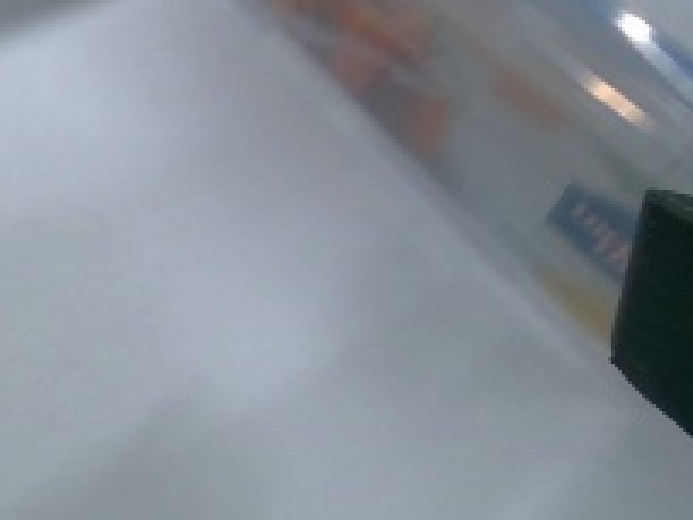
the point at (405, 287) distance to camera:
17 cm
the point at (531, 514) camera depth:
15 cm
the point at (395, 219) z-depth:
18 cm
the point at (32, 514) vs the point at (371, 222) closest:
The point at (32, 514)
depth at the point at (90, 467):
13 cm
